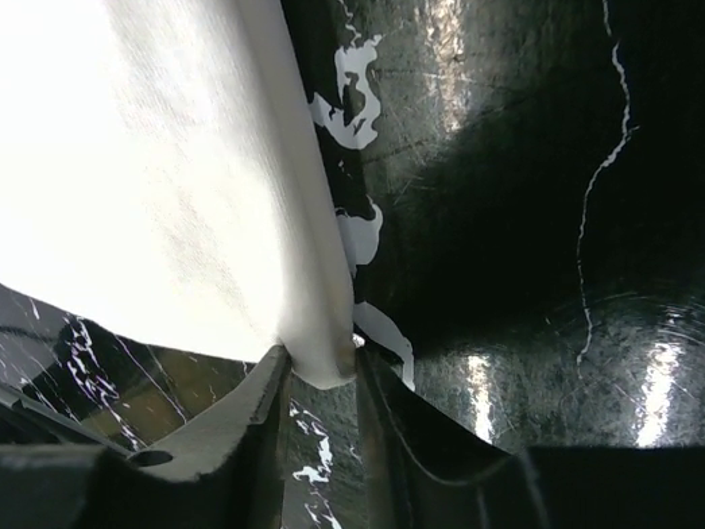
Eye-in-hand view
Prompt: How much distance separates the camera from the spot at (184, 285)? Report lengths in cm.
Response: 16.0 centimetres

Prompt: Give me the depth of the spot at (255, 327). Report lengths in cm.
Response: 15.2 centimetres

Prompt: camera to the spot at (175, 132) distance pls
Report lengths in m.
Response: 0.122 metres

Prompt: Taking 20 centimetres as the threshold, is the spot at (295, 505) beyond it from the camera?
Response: Yes

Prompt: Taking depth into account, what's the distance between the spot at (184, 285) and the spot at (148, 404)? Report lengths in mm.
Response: 140 millimetres

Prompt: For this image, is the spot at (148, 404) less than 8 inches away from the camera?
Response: No

